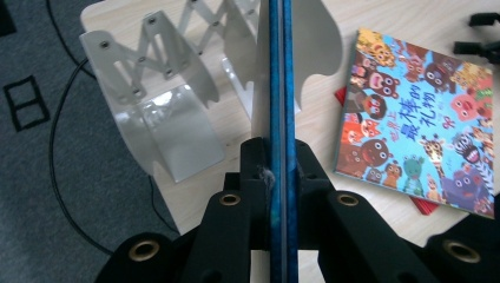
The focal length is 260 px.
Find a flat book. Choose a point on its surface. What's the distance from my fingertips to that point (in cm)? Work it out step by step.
Where the fingertips would meet: pixel (271, 158), depth: about 11.4 cm
Flat book: pixel (419, 118), depth: about 41.5 cm
Forward = object depth - fingertip depth = 41.5 - 11.4 = 30.1 cm
Right of the fingertips: about 26.6 cm
Down from the fingertips: about -4.5 cm
Straight-line distance = sqrt(forward^2 + right^2 + down^2) = sqrt(30.1^2 + 26.6^2 + (-4.5)^2) = 40.4 cm
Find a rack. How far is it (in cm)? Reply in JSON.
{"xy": [171, 112], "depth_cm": 39.8}
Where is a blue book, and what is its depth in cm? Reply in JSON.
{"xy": [280, 118], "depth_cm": 8.6}
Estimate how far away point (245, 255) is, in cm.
5.3
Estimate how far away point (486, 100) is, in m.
0.44
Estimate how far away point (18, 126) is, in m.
0.96
